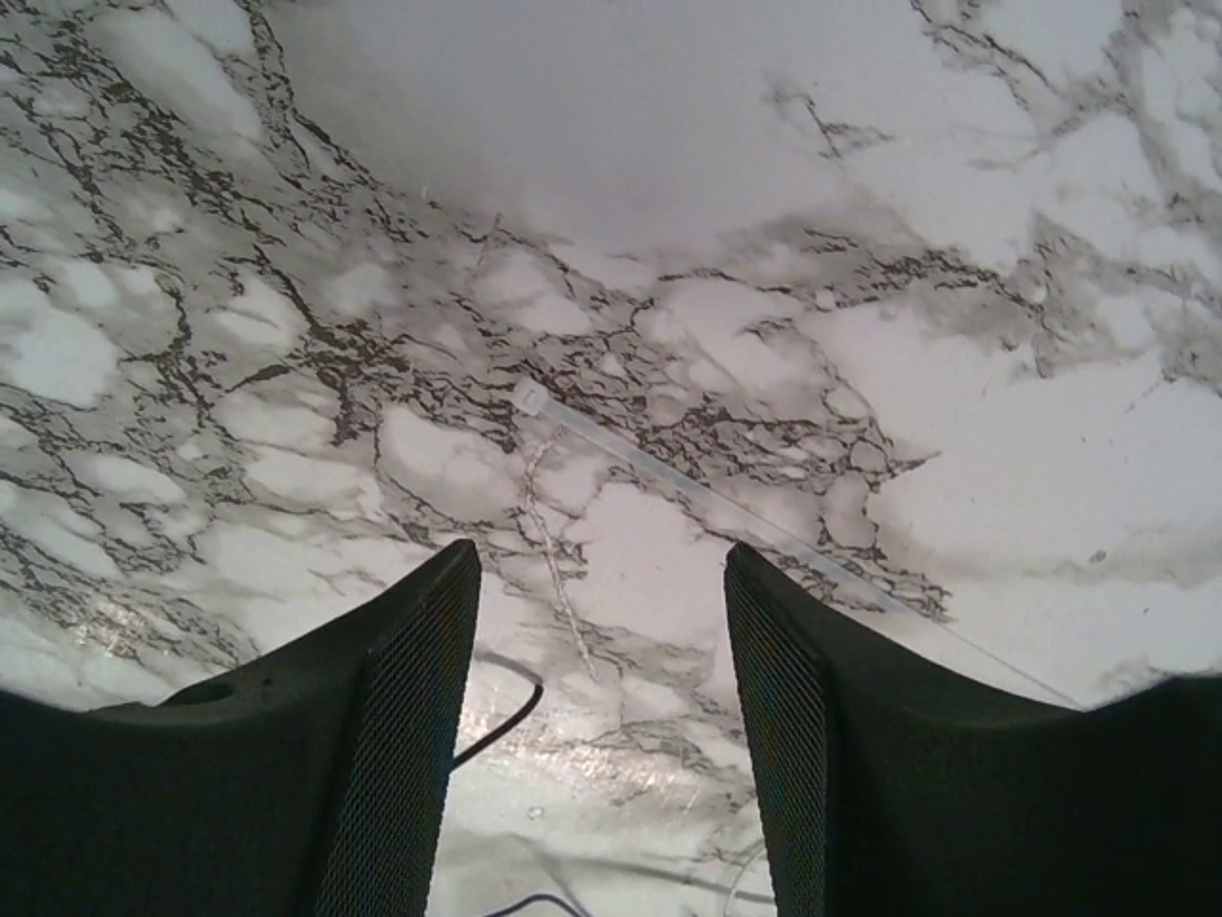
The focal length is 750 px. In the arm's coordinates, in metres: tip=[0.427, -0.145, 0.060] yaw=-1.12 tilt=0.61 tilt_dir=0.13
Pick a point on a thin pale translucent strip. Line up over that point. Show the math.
Thin pale translucent strip: pixel (531, 400)
Where the gripper would land: (544, 471)
Gap right in the picture ≈ -0.002 m
Gap up in the picture ≈ 0.020 m
Picture right, in the arm's axes = (cos(yaw), sin(yaw)) = (cos(-1.12), sin(-1.12)) = (0.436, -0.900)
Picture up, in the arm's axes = (-sin(yaw), cos(yaw)) = (0.900, 0.436)
Move = gap right × picture right + gap up × picture up = -0.002 × (0.436, -0.900) + 0.020 × (0.900, 0.436) = (0.017, 0.011) m
New position = tip + move = (0.427, -0.145) + (0.017, 0.011) = (0.444, -0.134) m
Distance to move = √(0.017² + 0.011²) = 0.02025 m
Lined up before the move (within 0.02 m)? 0.02025 ≥ 0.02, so no
